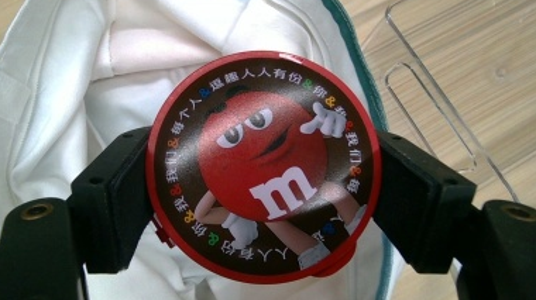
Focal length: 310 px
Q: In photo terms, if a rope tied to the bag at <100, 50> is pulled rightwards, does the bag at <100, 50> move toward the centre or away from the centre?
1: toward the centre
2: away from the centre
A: 1
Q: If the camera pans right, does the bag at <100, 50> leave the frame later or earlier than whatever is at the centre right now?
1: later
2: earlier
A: 2
